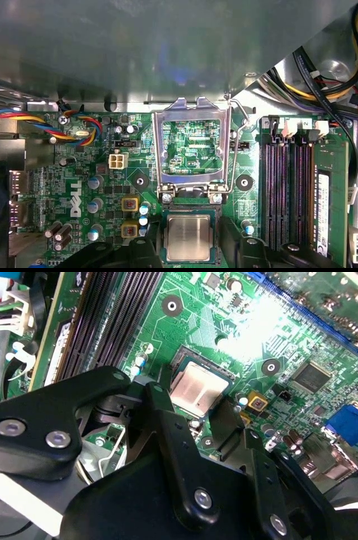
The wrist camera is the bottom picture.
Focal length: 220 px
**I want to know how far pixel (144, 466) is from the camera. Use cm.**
7 cm.

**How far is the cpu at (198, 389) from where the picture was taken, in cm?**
Depth: 15 cm.

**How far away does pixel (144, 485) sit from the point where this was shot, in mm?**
Somewhere near 66 mm.

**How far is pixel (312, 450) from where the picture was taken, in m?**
0.17 m.

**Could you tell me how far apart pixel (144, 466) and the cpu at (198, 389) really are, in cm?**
Best guess: 9 cm.

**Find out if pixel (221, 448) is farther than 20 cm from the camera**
no

